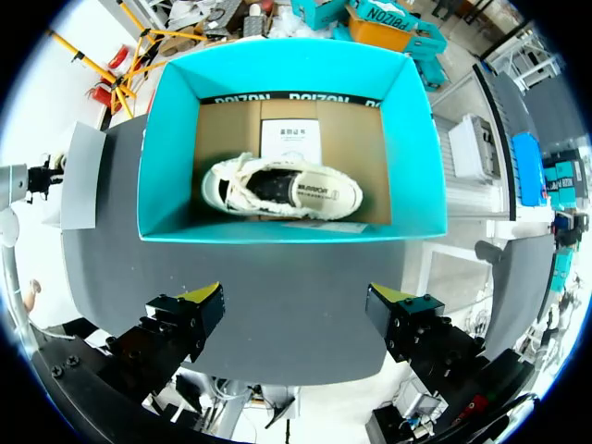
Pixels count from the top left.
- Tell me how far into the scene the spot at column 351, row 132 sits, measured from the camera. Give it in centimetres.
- ~34.4 centimetres.
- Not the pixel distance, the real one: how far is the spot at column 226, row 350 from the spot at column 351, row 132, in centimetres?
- ~53.6 centimetres.
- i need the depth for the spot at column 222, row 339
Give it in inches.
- ~13.8 inches.
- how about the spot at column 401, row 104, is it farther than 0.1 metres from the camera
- Yes.
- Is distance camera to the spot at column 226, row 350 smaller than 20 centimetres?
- No.
